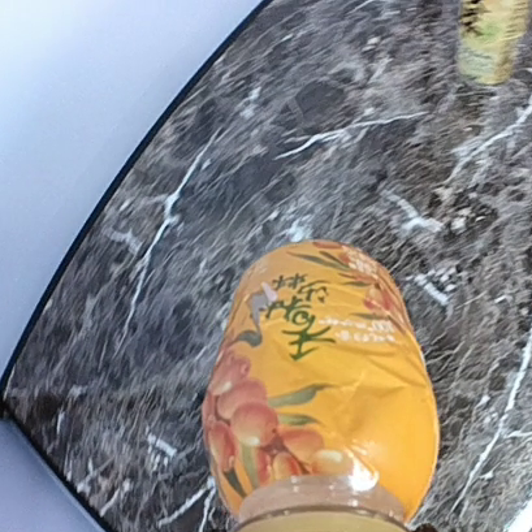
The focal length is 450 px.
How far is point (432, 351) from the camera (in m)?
0.401
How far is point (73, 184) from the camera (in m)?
0.483
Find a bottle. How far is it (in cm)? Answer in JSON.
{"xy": [320, 419], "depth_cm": 9.2}
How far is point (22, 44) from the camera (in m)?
0.321
